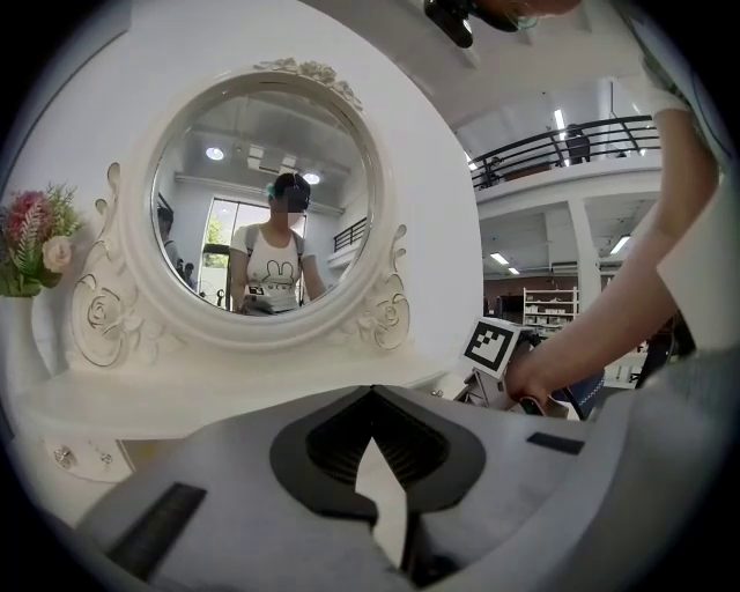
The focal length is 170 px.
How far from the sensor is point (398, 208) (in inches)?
16.47

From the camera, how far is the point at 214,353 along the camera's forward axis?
7.84 inches

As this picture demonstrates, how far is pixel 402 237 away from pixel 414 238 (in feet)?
0.17

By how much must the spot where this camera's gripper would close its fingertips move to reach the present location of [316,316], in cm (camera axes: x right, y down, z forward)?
(-10.2, -1.9, 18.1)

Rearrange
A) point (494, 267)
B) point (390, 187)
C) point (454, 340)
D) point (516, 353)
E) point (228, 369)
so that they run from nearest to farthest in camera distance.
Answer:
1. point (516, 353)
2. point (228, 369)
3. point (390, 187)
4. point (454, 340)
5. point (494, 267)

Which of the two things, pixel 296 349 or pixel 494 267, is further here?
pixel 494 267

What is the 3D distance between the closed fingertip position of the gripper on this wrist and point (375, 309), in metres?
0.27

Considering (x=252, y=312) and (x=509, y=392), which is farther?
(x=252, y=312)

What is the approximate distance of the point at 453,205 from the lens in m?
0.67

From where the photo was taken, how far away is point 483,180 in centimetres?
259.3

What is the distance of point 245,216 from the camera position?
10.21 inches

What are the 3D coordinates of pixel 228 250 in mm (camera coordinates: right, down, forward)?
(-236, -76, 237)

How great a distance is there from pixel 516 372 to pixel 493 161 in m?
4.02

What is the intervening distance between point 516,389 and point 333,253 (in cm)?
37.8

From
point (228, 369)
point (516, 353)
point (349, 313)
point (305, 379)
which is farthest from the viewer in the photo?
point (349, 313)

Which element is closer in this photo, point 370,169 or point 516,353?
point 516,353

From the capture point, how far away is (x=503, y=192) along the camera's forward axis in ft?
6.82

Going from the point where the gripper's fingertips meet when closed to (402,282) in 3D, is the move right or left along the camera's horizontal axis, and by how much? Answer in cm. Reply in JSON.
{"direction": "right", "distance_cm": 7.2}

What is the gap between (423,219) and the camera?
50.0 cm

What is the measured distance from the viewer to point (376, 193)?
1.302 ft

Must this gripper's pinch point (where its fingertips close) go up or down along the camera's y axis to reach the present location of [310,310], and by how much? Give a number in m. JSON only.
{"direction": "up", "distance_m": 0.029}

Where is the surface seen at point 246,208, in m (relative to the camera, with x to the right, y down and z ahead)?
(-0.227, -0.161, 0.260)

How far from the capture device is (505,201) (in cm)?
212.9

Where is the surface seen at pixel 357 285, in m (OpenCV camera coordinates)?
(-0.025, -0.022, 0.340)

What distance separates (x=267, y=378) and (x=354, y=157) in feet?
1.80

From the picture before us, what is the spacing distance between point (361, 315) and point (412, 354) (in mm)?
195
